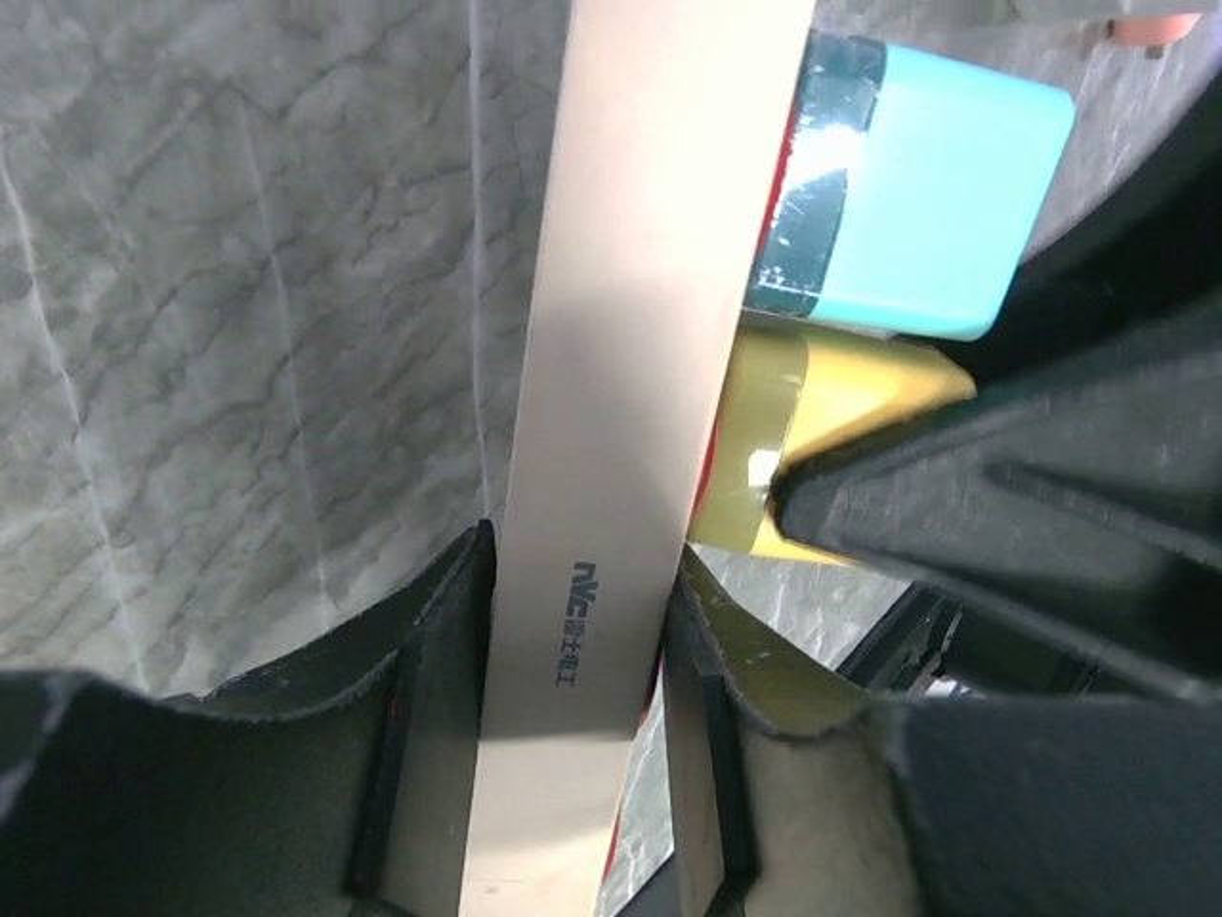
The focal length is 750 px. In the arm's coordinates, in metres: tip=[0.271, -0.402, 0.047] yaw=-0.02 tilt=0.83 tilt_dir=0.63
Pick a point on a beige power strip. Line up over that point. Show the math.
Beige power strip: at (676, 86)
Where the gripper would land: (480, 489)
Gap right in the picture ≈ -0.006 m, after correcting for the viewing angle (in raw pixels, the point is right of the landing spot)
Gap up in the picture ≈ 0.082 m
Picture right, in the arm's axes = (cos(yaw), sin(yaw)) = (cos(-0.02), sin(-0.02)) = (1.000, -0.020)
Picture up, in the arm's axes = (-sin(yaw), cos(yaw)) = (0.020, 1.000)
Move = gap right × picture right + gap up × picture up = -0.006 × (1.000, -0.020) + 0.082 × (0.020, 1.000) = (-0.004, 0.082) m
New position = tip + move = (0.271, -0.402) + (-0.004, 0.082) = (0.267, -0.320) m
Distance to move = √((-0.004)² + 0.082²) = 0.082 m
Lined up before the move (within 0.02 m)? 0.082 ≥ 0.02, so no
